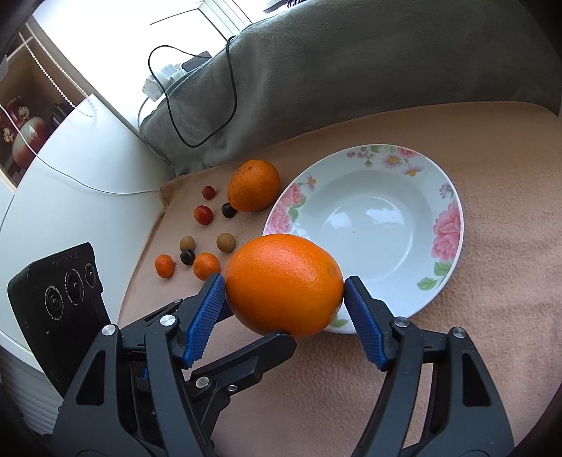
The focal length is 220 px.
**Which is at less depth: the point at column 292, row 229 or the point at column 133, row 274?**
The point at column 292, row 229, I think.

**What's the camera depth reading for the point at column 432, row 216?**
About 141 millimeters from the camera.

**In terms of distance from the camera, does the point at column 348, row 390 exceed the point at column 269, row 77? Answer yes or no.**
No

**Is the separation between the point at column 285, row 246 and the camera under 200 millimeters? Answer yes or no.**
Yes

